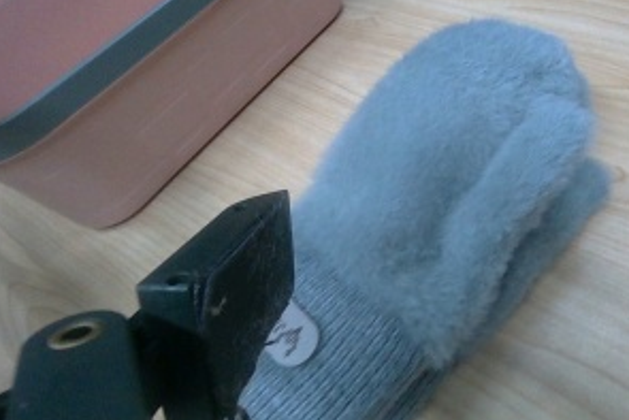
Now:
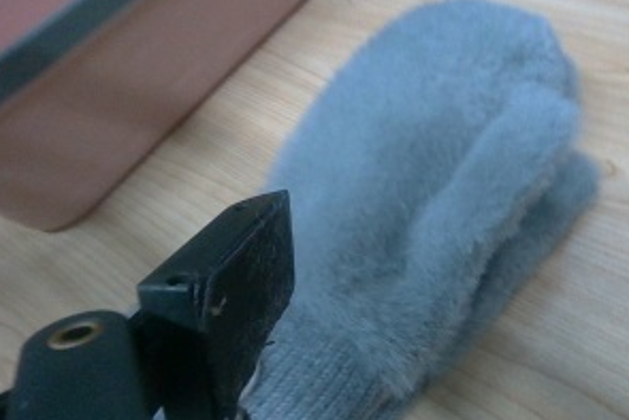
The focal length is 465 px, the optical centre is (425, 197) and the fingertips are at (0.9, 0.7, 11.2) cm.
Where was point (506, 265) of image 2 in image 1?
[528, 256]
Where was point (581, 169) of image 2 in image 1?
[593, 174]
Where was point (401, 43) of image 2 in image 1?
[434, 59]
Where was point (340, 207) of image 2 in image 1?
[386, 200]
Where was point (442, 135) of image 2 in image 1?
[473, 139]
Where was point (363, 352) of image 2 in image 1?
[408, 325]
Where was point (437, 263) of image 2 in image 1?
[469, 250]
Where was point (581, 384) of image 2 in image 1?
[596, 364]
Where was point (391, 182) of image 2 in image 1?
[429, 179]
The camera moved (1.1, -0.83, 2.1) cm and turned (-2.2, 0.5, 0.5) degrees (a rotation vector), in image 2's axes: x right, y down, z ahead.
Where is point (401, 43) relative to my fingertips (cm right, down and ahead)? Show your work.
Same point in image 1: (434, 59)
Lens distortion: small
Corrected for the turn = (434, 59) rotated by (2.2, -0.5, -0.5) degrees = (429, 39)
Disparity in x = 429 − 401 = 28 px
Pixels from centre = 429 − 425 = 4 px
Depth = (focal length × move right − pixels from centre × move ahead) / disparity = (465 × 1.1 − 4 × 2.1) / 28 = (511.5 − 8.4) / 28 = 503.1 / 28 = 18.0 cm
Right of the camera = (x − centre x) × depth / focal length = (401 − 425) × 18.0 / 465 = -0.9 cm
Down from the camera = (y − centre y) × depth / focal length = (43 − 197) × 18.0 / 465 = -6.0 cm
From the fingertips = (right, down, depth) − fingertips = (-0.9, -6.0, 18.0) − (0.9, 0.7, 11.2) = (-1.8, -6.7, 6.8) cm
Between the fingers? no
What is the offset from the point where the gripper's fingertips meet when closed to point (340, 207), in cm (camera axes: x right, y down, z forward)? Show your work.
Same point in image 1: (386, 200)
Lens distortion: small
Corrected for the turn = (386, 200) rotated by (2.2, -0.5, -0.5) degrees = (382, 182)
Disparity in x = 382 − 340 = 42 px
Pixels from centre = 382 − 425 = -43 px
Depth = (focal length × move right − pixels from centre × move ahead) / disparity = (465 × 1.1 − (-43) × 2.1) / 42 = (511.5 − (-90.3)) / 42 = 601.8 / 42 = 14.3 cm
Right of the camera = (x − centre x) × depth / focal length = (340 − 425) × 14.3 / 465 = -2.6 cm
Down from the camera = (y − centre y) × depth / focal length = (207 − 197) × 14.3 / 465 = 0.3 cm
From the fingertips = (right, down, depth) − fingertips = (-2.6, 0.3, 14.3) − (0.9, 0.7, 11.2) = (-3.5, -0.4, 3.1) cm
Between the fingers? no
